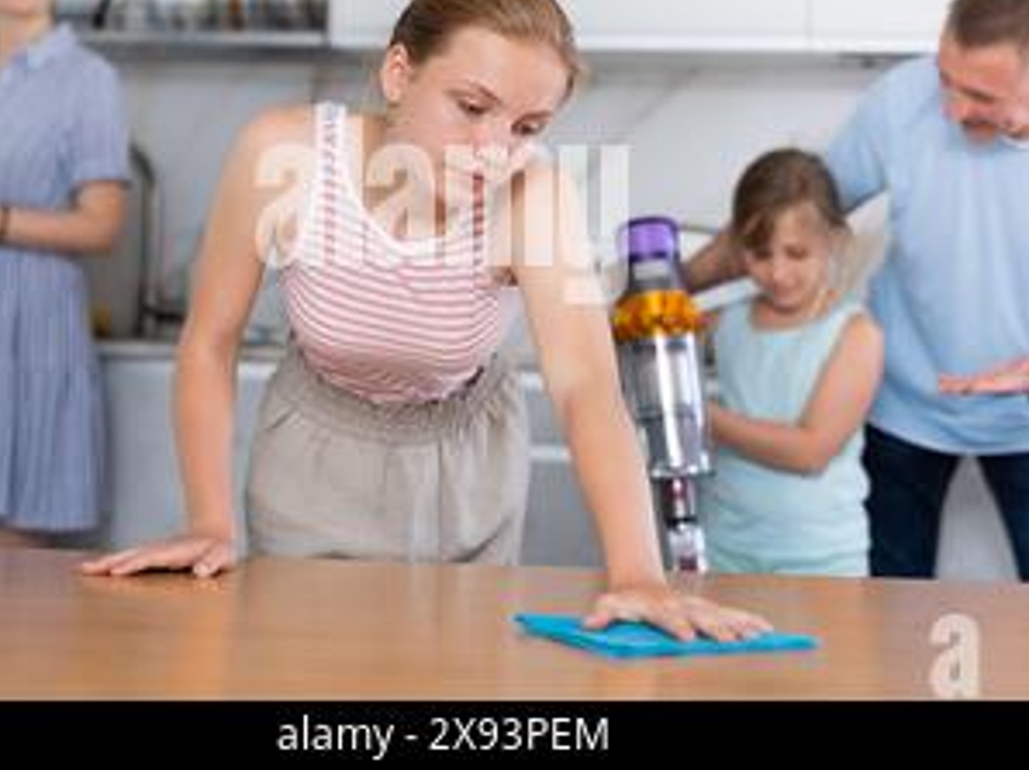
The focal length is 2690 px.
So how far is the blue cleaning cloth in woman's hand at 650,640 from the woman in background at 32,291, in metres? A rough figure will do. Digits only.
2.6

